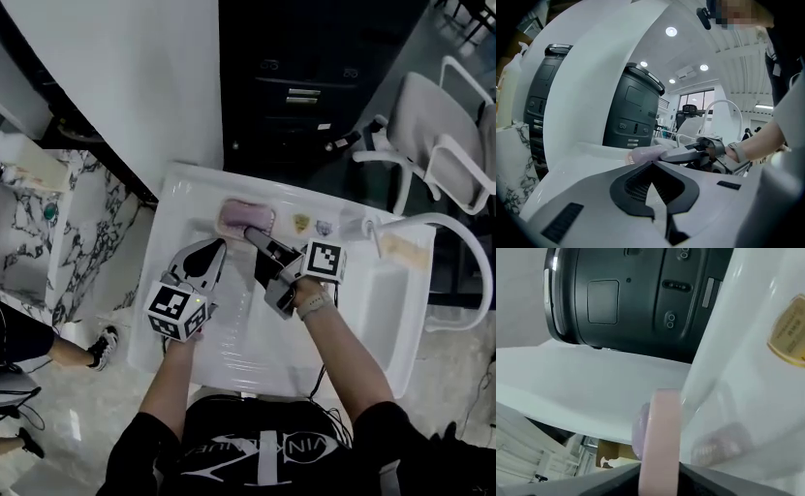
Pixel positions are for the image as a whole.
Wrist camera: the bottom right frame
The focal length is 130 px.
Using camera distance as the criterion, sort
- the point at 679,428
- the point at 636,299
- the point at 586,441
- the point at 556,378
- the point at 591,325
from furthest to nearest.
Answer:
the point at 586,441 > the point at 591,325 > the point at 636,299 > the point at 556,378 > the point at 679,428

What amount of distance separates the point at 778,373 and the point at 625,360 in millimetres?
420

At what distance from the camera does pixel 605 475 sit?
0.064 metres

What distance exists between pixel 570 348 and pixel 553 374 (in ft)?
0.530

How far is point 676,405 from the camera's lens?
0.309 ft

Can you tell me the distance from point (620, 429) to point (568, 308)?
0.511 m

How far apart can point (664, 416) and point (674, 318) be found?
41.5 cm

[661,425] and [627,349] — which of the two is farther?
[627,349]

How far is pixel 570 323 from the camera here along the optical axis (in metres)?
0.500

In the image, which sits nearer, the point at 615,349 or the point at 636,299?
the point at 636,299

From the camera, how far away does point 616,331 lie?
49.3cm

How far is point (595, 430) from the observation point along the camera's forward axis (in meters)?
0.379

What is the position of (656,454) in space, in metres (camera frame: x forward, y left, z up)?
(0.075, -0.003, -0.057)

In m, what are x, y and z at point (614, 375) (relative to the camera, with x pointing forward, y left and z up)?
(0.378, 0.109, -0.009)

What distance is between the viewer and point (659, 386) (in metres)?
0.354

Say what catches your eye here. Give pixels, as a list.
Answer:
- dish (639, 431)

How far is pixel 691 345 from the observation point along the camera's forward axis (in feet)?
1.540

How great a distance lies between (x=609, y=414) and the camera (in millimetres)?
290
